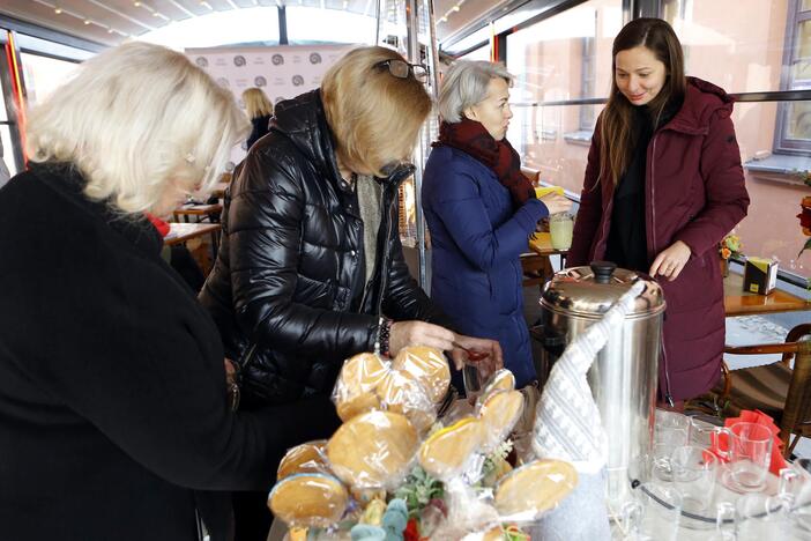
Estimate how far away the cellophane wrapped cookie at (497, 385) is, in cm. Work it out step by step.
Edges: (474, 404), (515, 383)
Physical size ≈ 6.2 cm
Apparent size = √((515 - 474)² + (404 - 383)²) = 46 px
Focal length ≈ 600 px
Distance = focal length × physical size / apparent size = 600 × 6.2 / 46 = 80.9 cm
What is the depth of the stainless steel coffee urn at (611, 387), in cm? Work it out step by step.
Edges: (610, 264), (610, 511)
Physical size ≈ 36.5 cm
Apparent size = 511 - 264 = 247 px
Distance = focal length × physical size / apparent size = 600 × 36.5 / 247 = 88.7 cm
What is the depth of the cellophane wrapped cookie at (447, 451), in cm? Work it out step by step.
Edges: (474, 416), (429, 473)
Physical size ≈ 7.5 cm
Apparent size = √((474 - 429)² + (473 - 416)²) = 73 px
Distance = focal length × physical size / apparent size = 600 × 7.5 / 73 = 61.6 cm
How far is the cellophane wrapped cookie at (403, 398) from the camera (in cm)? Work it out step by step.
Edges: (381, 381), (435, 419)
Physical size ≈ 8.4 cm
Apparent size = √((435 - 381)² + (419 - 381)²) = 66 px
Distance = focal length × physical size / apparent size = 600 × 8.4 / 66 = 76.4 cm
